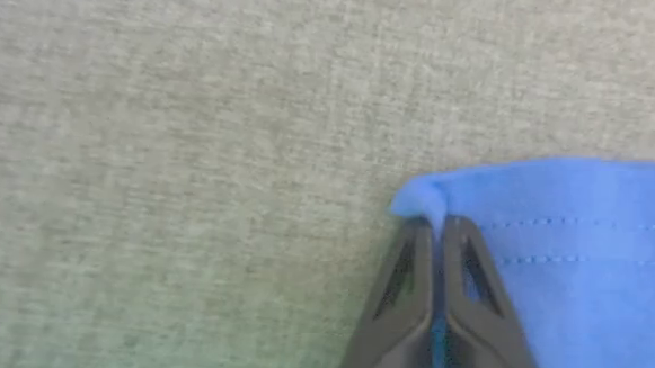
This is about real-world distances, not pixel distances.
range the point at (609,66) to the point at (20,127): 0.117 metres
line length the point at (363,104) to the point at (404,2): 0.024 metres
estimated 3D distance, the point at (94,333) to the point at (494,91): 0.088 metres
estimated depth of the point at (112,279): 0.102 metres
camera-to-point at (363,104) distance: 0.111 metres
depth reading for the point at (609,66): 0.115 metres
